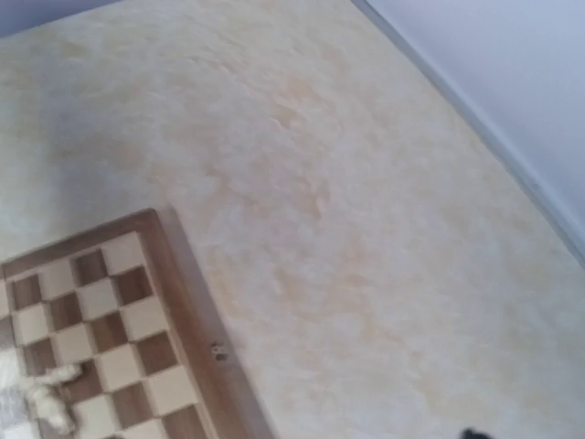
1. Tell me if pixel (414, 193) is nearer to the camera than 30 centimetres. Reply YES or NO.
NO
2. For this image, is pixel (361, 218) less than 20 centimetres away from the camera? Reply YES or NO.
NO
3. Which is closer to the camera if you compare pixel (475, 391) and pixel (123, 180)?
pixel (475, 391)
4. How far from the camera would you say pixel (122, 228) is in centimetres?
39.5
